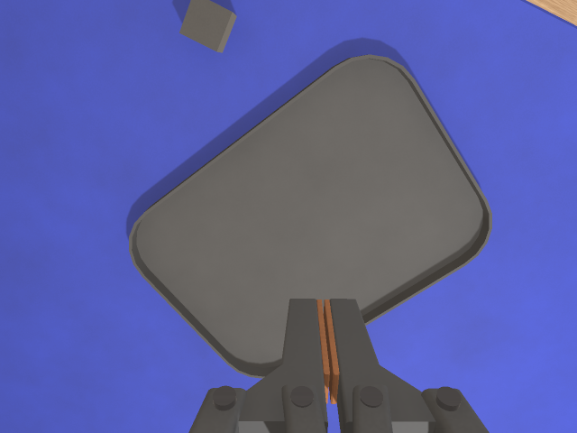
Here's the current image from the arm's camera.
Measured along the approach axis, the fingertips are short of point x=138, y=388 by 15 centimetres.
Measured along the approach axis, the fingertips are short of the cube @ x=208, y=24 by 16 centimetres.
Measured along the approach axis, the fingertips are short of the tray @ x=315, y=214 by 17 centimetres.
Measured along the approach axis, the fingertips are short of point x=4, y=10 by 19 centimetres.
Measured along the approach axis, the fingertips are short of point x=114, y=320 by 16 centimetres.
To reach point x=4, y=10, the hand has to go left.
